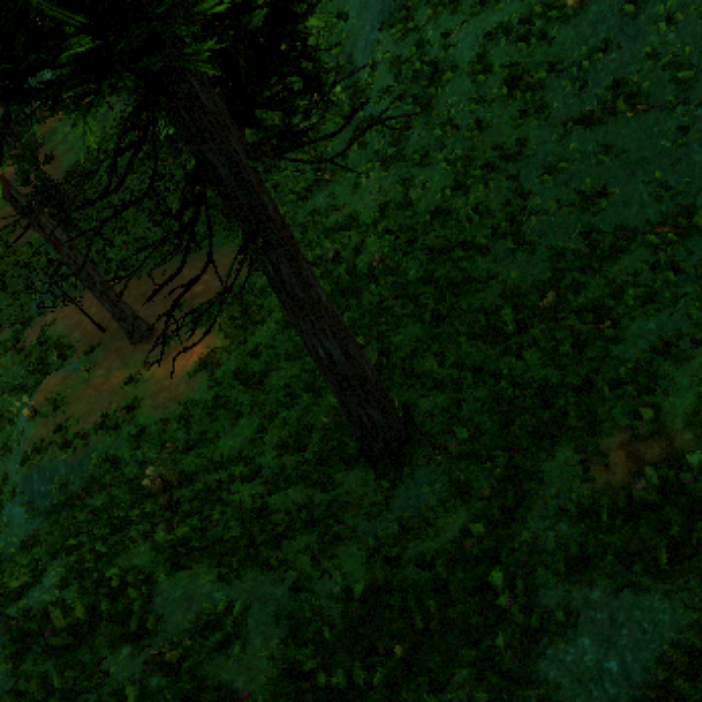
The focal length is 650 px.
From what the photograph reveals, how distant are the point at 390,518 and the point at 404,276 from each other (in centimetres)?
665

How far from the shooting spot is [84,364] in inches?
878

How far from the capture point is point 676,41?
12407 mm

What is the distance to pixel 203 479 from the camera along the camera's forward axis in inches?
596

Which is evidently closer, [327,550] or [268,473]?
[327,550]

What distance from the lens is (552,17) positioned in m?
15.4

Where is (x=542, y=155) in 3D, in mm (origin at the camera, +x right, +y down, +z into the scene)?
(4274, -4232, 14375)

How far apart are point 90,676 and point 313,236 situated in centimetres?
1406

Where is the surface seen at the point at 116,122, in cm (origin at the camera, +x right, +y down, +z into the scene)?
(-1122, -1092, 3416)

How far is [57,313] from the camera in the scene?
1090 inches

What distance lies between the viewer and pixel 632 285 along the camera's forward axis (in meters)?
11.4

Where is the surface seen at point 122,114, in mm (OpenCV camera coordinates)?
(-10845, -11241, 33935)

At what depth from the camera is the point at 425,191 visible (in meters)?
16.8

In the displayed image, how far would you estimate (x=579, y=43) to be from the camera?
14.8m

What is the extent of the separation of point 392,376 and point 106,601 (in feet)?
23.2

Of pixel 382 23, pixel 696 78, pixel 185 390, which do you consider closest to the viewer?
pixel 696 78

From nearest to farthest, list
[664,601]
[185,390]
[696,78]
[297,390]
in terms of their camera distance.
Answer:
[664,601]
[696,78]
[297,390]
[185,390]

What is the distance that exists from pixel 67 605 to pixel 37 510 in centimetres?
1073

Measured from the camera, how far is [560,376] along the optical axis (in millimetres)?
11094

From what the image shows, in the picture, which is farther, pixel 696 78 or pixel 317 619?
pixel 696 78

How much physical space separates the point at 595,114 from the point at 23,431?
1902 centimetres

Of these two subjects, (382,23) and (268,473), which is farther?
(382,23)

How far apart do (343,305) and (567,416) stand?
24.5ft
